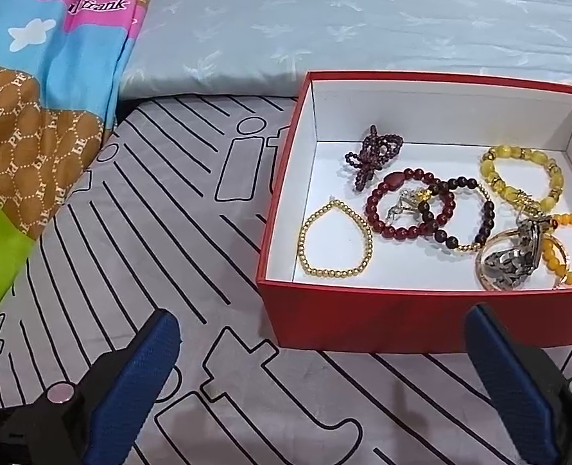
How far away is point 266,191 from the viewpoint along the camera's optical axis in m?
0.29

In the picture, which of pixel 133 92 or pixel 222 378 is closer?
pixel 222 378

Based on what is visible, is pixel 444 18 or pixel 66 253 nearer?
pixel 66 253

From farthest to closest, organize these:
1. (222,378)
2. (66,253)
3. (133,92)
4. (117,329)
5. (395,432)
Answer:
(133,92) → (66,253) → (117,329) → (222,378) → (395,432)

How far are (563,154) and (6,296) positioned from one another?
1.538ft

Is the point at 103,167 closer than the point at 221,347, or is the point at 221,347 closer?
the point at 221,347

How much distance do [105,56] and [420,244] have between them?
0.38 metres

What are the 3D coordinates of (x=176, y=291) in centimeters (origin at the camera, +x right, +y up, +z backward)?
(-6.9, -3.7, -24.0)

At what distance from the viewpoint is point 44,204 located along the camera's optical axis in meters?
0.35

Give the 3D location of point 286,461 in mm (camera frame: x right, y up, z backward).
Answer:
(-2, -111, -168)

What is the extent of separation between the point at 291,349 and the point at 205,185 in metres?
0.15

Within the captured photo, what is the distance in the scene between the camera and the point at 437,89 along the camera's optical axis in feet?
0.86

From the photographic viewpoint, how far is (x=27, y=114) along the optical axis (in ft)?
1.10

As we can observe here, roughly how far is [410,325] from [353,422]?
5.8 centimetres

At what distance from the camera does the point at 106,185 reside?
1.035 feet

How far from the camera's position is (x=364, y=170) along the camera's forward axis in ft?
0.91

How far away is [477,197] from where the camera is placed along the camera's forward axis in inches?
10.08

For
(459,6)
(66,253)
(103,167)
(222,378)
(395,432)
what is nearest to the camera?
(395,432)

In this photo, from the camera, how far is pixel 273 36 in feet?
1.26

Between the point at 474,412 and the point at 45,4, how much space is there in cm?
59.5

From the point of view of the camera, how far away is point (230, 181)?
0.982 feet

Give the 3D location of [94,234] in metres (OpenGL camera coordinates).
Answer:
(-0.147, -0.004, -0.277)

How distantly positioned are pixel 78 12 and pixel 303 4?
0.31 m
